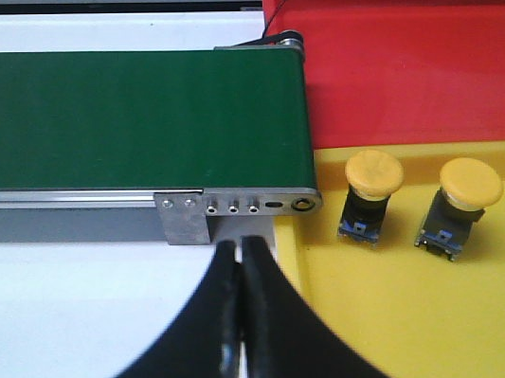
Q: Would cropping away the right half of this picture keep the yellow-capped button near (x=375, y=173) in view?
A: no
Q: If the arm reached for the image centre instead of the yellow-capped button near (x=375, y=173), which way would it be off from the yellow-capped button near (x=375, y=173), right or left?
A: left
